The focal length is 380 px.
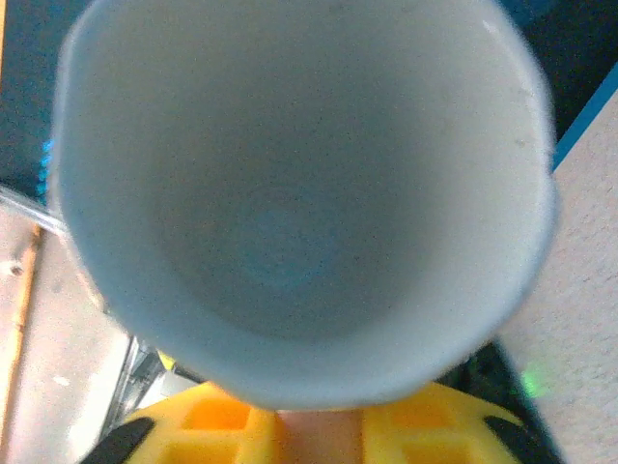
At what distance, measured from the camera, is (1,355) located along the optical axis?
9.505ft

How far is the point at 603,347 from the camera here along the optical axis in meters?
0.368

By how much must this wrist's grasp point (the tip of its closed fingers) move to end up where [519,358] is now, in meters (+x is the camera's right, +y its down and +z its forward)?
(0.259, 0.117, 0.373)

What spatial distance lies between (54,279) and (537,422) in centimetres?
357.8

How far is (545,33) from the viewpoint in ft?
1.855

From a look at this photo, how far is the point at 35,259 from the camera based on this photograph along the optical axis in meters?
2.876

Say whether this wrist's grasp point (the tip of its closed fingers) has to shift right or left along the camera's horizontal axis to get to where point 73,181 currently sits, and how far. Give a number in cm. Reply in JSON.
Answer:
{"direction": "left", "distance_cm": 3.6}

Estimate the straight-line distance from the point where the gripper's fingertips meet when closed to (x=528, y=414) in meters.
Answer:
0.432

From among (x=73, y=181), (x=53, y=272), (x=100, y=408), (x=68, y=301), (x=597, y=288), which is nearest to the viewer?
(x=73, y=181)

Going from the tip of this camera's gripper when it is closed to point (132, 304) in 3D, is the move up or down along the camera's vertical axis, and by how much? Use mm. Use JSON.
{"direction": "up", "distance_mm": 24}

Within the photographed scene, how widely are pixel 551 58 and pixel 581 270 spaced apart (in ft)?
1.138

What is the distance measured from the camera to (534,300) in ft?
1.608

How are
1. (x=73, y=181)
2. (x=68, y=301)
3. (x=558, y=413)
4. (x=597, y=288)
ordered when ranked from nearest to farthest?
1. (x=73, y=181)
2. (x=558, y=413)
3. (x=597, y=288)
4. (x=68, y=301)

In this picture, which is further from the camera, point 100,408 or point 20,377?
point 100,408

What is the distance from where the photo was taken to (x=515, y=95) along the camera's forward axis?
63mm

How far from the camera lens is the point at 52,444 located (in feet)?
11.880

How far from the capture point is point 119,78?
0.211 ft

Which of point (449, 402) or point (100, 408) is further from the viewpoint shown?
point (100, 408)

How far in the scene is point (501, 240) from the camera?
0.062m

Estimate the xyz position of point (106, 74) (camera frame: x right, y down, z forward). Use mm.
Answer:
(-33, -26, 62)

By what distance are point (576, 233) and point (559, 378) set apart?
18.5 centimetres

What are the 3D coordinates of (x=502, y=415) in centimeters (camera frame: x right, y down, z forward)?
(3.2, 3.0, 6.3)

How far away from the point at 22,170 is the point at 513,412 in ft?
3.080

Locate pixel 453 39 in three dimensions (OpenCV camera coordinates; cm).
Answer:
(2.5, -3.4, 6.5)

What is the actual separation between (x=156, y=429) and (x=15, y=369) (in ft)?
13.002
